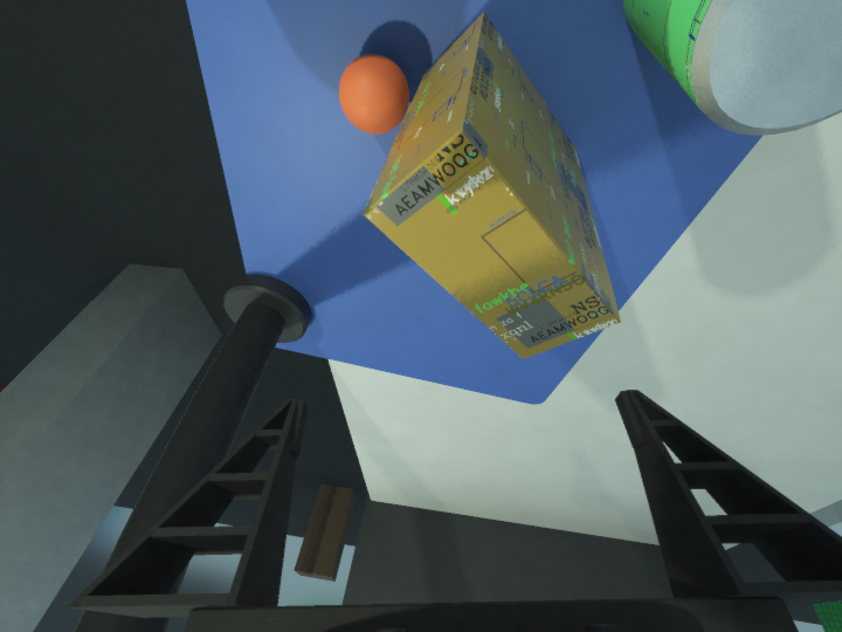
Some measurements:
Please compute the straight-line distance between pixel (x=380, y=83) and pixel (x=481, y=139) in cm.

13.2

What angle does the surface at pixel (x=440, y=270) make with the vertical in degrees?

90

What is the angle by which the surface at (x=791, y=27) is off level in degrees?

0

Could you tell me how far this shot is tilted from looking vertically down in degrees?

48

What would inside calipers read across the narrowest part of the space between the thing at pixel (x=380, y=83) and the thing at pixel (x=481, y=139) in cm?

0.8

